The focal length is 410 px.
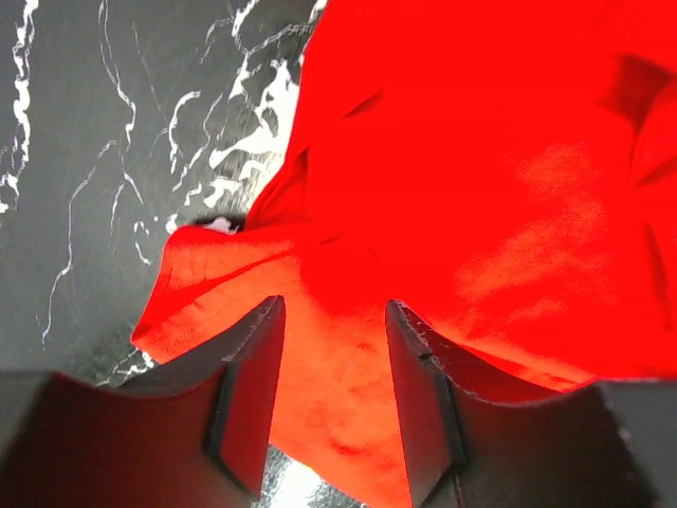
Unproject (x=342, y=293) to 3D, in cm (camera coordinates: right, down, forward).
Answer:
(0.1, 1.7, 19.5)

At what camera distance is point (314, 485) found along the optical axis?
24.9 cm

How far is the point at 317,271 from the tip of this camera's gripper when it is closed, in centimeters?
4.3

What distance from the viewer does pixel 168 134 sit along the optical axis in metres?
0.198

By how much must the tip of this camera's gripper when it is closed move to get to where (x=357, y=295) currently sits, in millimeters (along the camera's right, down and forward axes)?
(10, -1, 47)

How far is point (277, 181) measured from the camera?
185 mm

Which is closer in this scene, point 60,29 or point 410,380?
point 410,380

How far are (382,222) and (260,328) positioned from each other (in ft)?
0.313

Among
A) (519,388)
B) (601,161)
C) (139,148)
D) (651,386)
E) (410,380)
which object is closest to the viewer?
(651,386)

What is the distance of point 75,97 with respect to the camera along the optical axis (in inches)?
7.78

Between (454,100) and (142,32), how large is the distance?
0.144 meters

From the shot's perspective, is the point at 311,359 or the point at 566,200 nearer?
the point at 566,200

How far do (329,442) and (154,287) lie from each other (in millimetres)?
126

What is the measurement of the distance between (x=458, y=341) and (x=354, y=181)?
0.090 m

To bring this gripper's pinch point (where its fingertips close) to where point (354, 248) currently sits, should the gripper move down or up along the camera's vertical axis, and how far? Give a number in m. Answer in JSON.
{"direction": "up", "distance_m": 0.024}

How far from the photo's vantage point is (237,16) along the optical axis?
7.08 inches

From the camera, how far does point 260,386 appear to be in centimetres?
11.1

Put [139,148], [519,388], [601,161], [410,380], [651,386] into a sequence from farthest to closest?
[139,148] → [601,161] → [410,380] → [519,388] → [651,386]

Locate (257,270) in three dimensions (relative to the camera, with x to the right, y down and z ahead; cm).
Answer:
(-3.8, 0.6, 18.8)

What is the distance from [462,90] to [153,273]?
177mm

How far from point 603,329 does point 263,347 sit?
0.547ft

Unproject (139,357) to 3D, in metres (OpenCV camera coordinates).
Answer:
(-0.116, 0.057, 0.236)

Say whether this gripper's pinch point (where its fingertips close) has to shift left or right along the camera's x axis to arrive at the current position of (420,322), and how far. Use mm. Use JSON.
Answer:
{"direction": "right", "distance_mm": 25}

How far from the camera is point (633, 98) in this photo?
168 millimetres

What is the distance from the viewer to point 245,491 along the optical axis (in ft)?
0.313

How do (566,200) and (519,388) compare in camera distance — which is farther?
(566,200)

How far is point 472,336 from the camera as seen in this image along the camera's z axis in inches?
7.69
